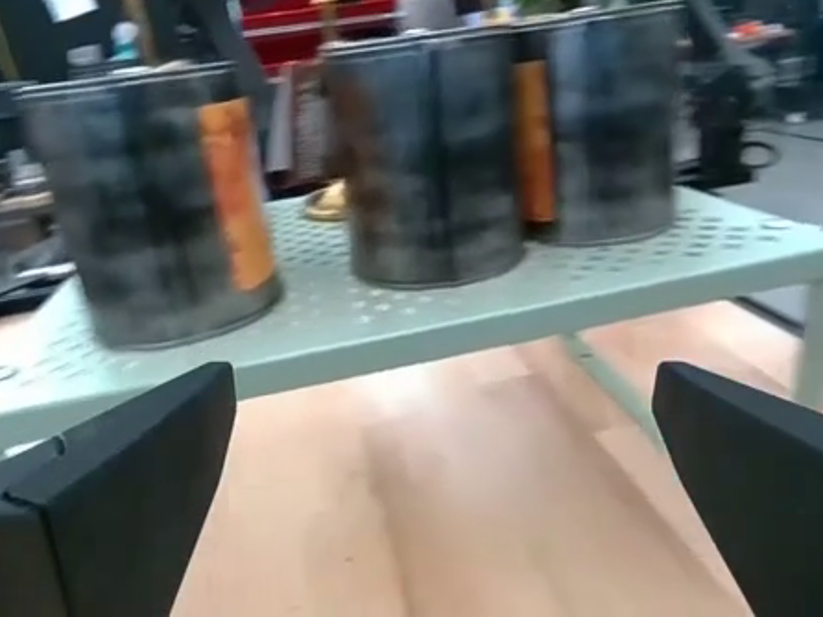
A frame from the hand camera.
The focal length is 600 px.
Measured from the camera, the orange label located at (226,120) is 20 cm away.
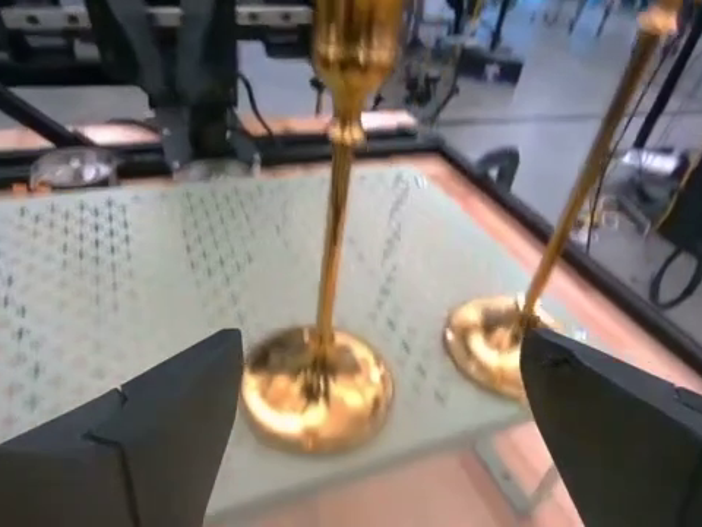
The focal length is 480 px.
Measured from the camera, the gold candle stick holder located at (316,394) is 19 cm away.
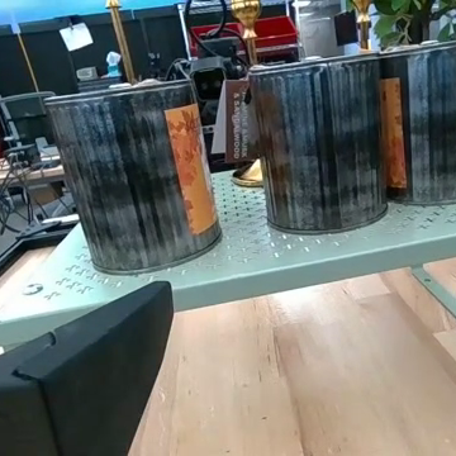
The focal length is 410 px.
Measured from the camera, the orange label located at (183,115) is 20 cm away.
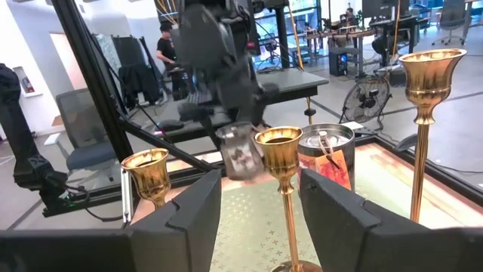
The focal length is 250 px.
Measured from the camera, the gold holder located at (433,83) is 15 cm away.
